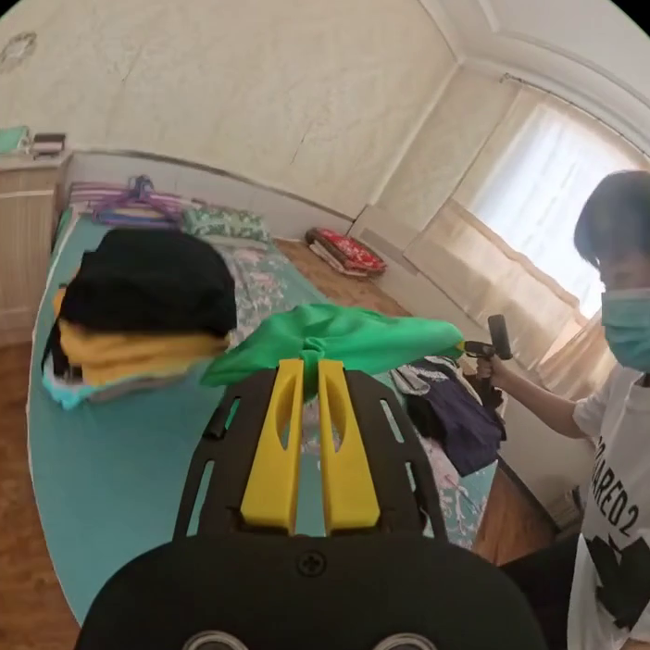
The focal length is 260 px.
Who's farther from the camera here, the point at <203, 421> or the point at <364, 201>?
the point at <364, 201>
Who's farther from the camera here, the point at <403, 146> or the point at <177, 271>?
the point at <403, 146>
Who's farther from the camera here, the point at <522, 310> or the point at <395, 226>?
the point at <395, 226>
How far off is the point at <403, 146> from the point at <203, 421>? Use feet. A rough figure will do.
8ft
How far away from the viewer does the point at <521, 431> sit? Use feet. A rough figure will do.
5ft
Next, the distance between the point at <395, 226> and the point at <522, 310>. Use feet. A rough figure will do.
4ft
